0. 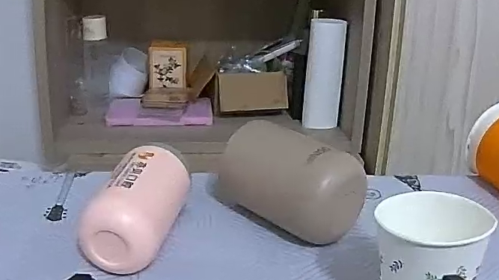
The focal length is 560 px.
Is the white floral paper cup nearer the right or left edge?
right
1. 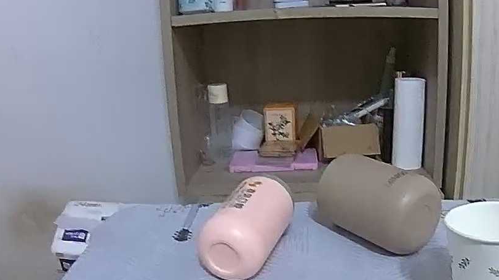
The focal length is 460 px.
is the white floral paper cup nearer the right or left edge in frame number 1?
right
